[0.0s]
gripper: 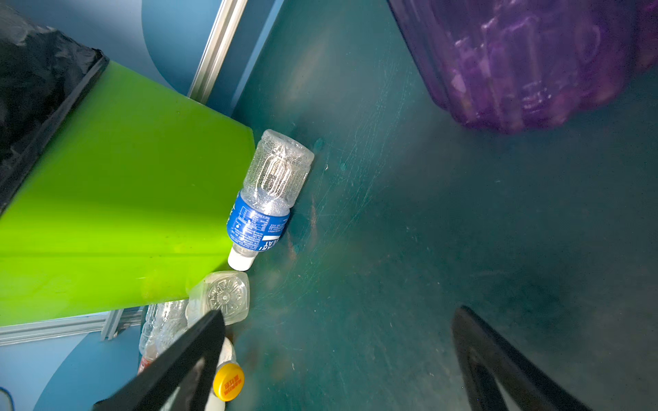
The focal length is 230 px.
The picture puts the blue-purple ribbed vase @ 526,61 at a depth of 8.5 cm.
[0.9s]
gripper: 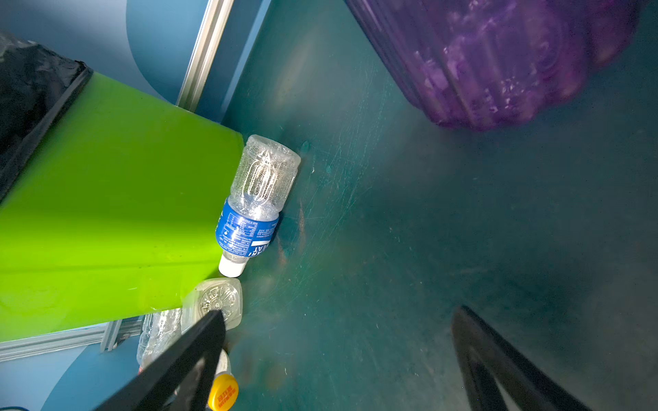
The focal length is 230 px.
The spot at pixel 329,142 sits 24.8 cm from the camera.
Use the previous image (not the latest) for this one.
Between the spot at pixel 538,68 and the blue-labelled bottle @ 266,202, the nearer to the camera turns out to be the spot at pixel 538,68.
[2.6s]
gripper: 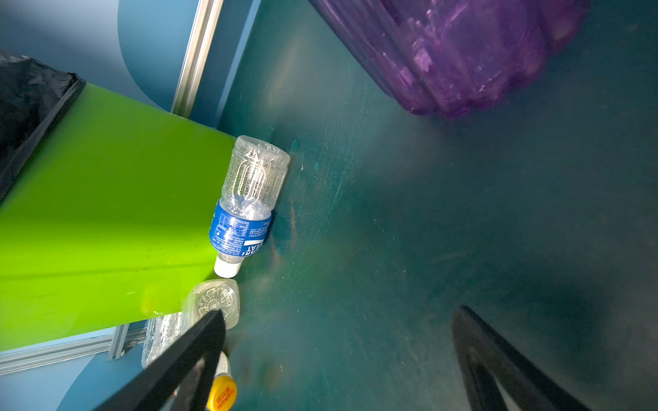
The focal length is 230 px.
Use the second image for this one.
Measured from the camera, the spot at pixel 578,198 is 10.9 cm away.
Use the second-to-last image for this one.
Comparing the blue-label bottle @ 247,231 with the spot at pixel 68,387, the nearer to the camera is the blue-label bottle @ 247,231.
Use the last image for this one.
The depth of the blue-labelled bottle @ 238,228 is 25.3 cm.
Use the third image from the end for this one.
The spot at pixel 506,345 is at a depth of 7.1 cm.
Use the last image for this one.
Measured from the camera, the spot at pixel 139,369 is 73.3 cm away.
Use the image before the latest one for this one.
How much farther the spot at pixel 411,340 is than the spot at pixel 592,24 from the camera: 7.5 cm.
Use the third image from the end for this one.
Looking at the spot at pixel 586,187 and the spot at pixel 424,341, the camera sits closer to the spot at pixel 586,187.
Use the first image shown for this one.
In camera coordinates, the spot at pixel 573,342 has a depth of 10.9 cm.
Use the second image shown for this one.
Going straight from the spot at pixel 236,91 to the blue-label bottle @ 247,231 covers 35.9 cm.
